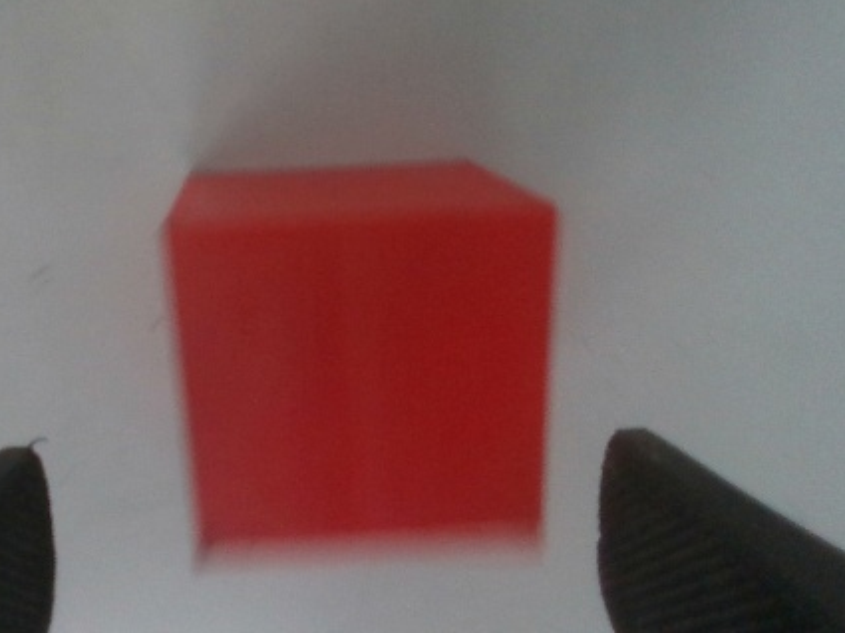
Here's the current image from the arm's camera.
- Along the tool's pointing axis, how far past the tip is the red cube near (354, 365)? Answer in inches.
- 0.9 inches
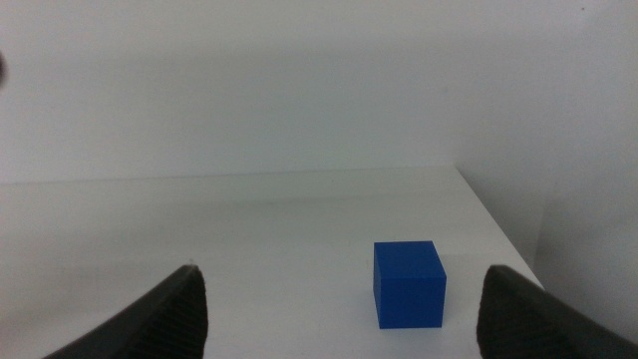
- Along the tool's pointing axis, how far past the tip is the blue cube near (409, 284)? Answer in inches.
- 7.6 inches
